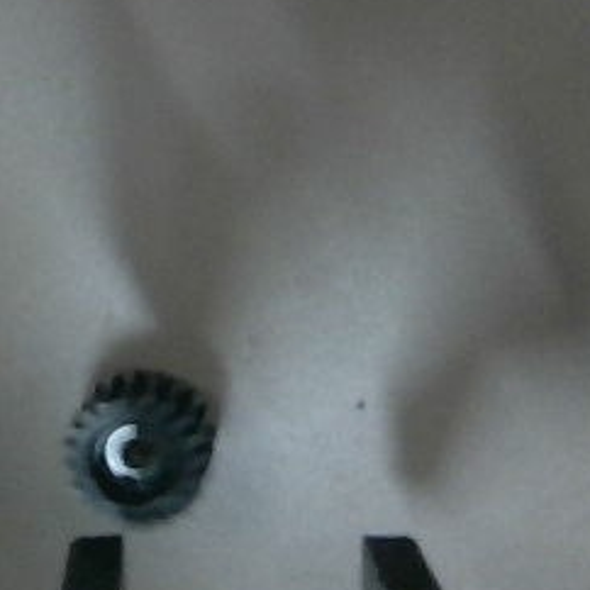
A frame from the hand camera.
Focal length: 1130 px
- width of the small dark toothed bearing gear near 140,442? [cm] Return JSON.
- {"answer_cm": 2.1}
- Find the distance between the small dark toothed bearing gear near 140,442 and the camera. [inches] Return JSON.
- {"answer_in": 6.9}
